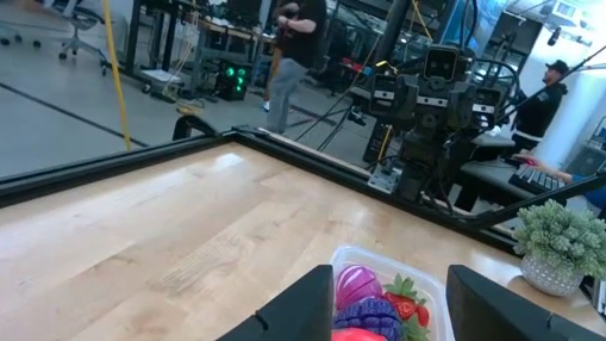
What distance along the pointing axis separates the jaws from the red fruit near (422, 310)?
A) 13.2 in B) 8.6 in C) 5.6 in
Answer:
B)
I need to point straight at the red fruit near (422, 310). How much left/right, how much up/down?
A) left 2.0 in, then down 5.9 in B) right 2.0 in, then up 5.9 in C) left 2.0 in, then up 5.9 in D) right 2.0 in, then down 5.9 in
Answer:
D)
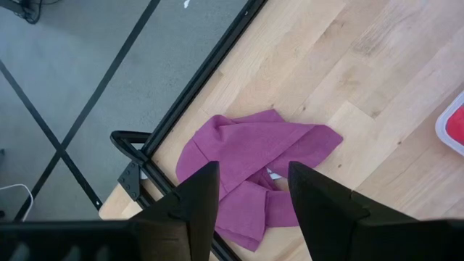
What distance along the pointing axis separates the jaws from the purple cloth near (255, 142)?
A) 13.9 in B) 4.5 in C) 9.6 in D) 6.6 in
Answer:
C)
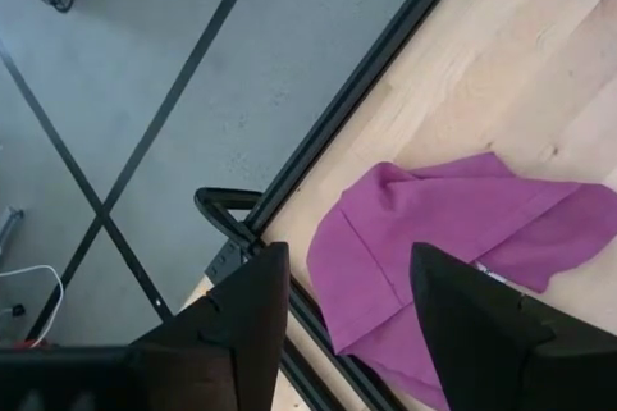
What distance along the pointing axis separates the jaws from the purple cloth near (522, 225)?
A) 12.4 in B) 7.8 in
Answer:
B)
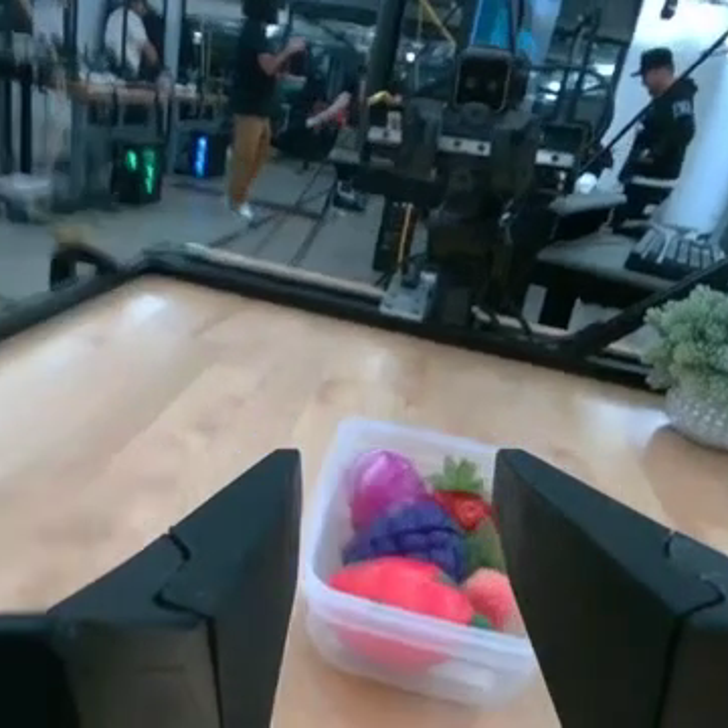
What distance along the pointing axis separates the jaws from the red fruit near (399, 583)?
A) 9.4 in B) 3.2 in C) 5.5 in D) 16.4 in
Answer:
C)
